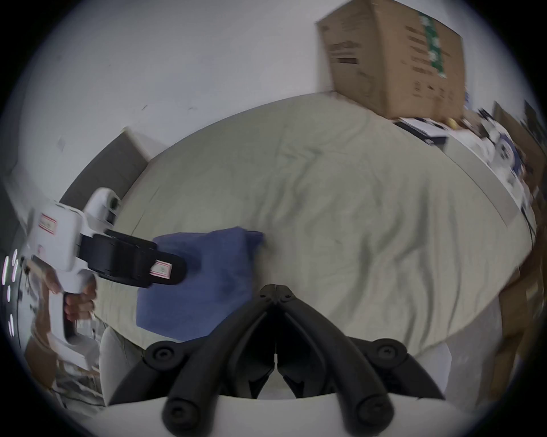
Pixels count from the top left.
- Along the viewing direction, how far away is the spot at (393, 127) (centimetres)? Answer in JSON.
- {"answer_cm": 37.5}
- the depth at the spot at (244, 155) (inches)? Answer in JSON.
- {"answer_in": 18.3}
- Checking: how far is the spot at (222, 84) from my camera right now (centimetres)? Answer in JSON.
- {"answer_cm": 76.1}
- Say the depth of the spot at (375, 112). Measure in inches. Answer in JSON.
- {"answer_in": 18.5}
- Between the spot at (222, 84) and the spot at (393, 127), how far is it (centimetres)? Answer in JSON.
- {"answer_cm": 97.5}
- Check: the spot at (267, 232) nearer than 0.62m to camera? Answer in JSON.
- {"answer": true}
